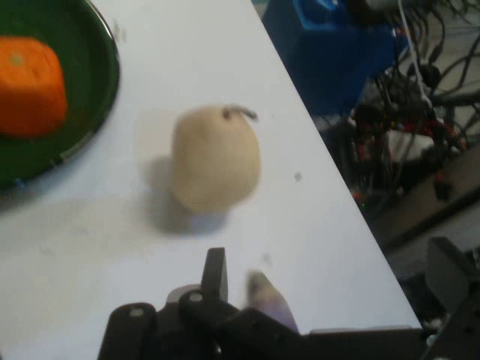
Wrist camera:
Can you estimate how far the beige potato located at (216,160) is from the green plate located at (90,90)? 135 millimetres
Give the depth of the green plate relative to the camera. 365 millimetres
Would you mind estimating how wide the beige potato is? 63 millimetres
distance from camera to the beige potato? 301 millimetres
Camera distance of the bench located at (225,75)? 441 millimetres
